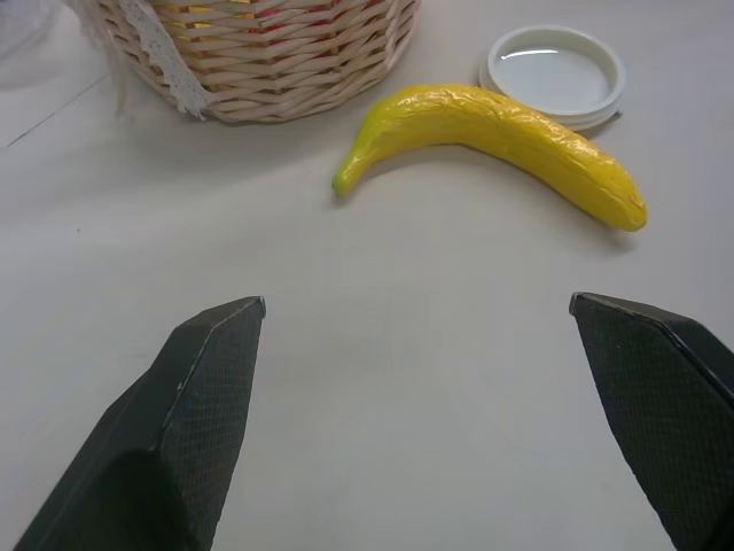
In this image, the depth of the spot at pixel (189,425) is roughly 63 mm.
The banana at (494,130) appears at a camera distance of 229 mm.
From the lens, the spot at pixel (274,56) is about 221 mm away.
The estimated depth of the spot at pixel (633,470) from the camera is 79 mm.
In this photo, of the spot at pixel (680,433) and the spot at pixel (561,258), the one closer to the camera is the spot at pixel (680,433).
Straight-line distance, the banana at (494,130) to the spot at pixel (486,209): 40 mm.
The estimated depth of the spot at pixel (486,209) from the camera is 237 mm.
